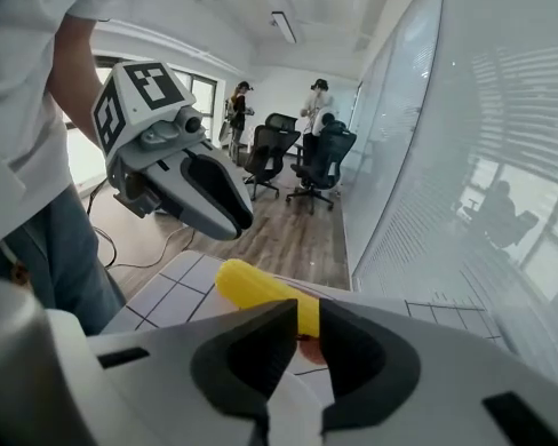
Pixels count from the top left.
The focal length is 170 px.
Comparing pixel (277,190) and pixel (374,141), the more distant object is pixel (277,190).
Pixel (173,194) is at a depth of 0.140 m.
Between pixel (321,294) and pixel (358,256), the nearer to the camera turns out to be pixel (321,294).
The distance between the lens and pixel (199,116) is 0.159 m.
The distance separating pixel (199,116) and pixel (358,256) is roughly 1.223 m.
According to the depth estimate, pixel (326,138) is 1.594 m from the camera.
